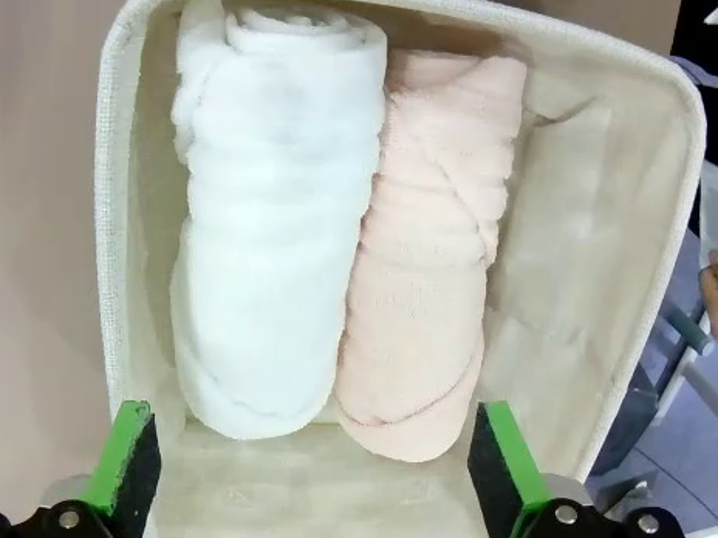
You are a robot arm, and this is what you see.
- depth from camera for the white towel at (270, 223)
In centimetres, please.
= 19.5
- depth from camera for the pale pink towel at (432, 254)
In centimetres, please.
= 22.8
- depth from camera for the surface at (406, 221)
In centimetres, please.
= 22.5
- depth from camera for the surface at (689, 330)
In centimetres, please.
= 140.1
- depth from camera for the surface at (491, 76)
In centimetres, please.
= 21.0
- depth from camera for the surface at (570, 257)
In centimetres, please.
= 29.0
